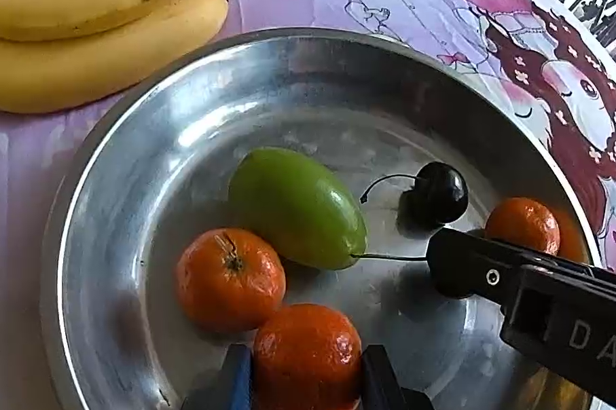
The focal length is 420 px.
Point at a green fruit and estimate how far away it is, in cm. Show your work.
Location: (283, 196)
Endpoints: (240, 162), (359, 254)
Apparent size = √((359 − 240)² + (254 − 162)²) = 150 px
Physical size ≈ 5.5 cm
Distance from the camera = focal length × physical size / apparent size = 420 × 5.5 / 150 = 15.4 cm
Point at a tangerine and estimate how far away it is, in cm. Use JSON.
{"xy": [305, 352], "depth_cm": 11.5}
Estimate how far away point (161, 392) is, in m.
0.136
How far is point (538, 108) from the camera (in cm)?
23.9
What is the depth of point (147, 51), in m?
0.181
